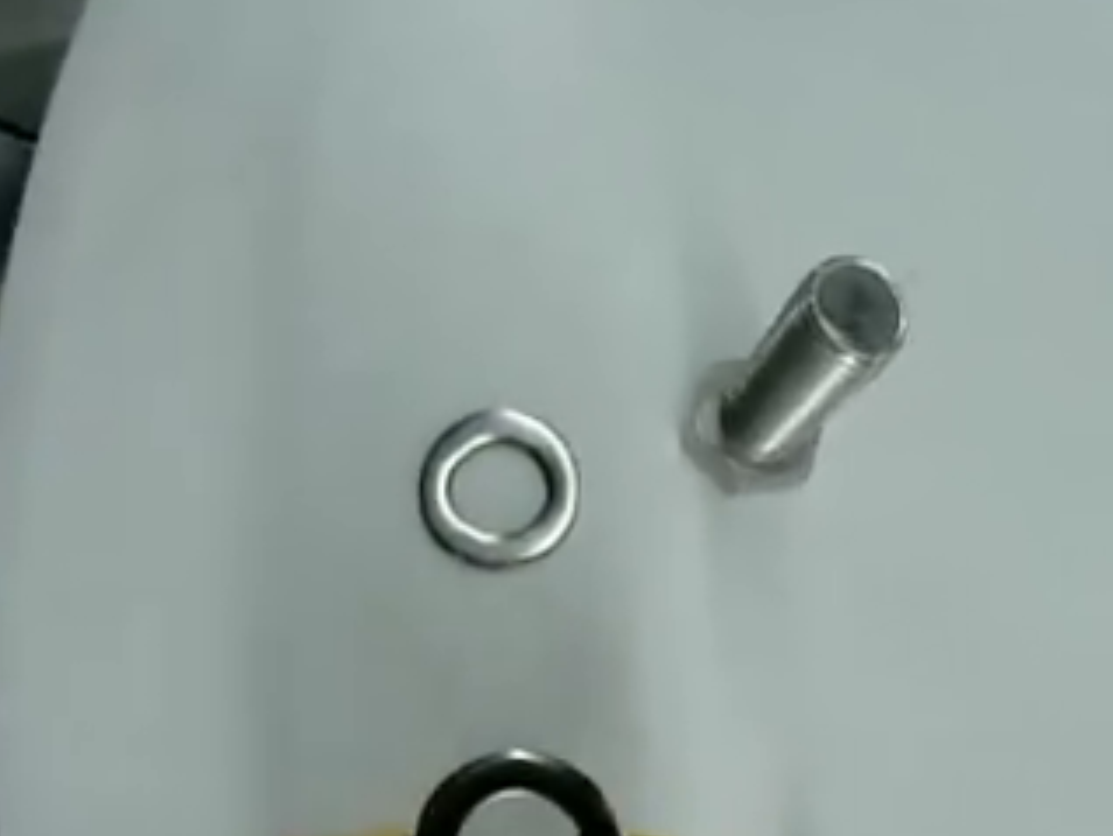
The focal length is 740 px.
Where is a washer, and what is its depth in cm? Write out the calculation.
Location: (498, 428)
Edge pixels: (421, 489), (579, 489)
Span in pixels = 579 - 421 = 158 px
Actual span ≈ 3.6 cm
Distance from the camera = focal length × actual span / span in pixels = 740 × 3.6 / 158 = 16.9 cm
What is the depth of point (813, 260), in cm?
17.5
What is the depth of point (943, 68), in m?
0.186
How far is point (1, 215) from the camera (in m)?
0.207
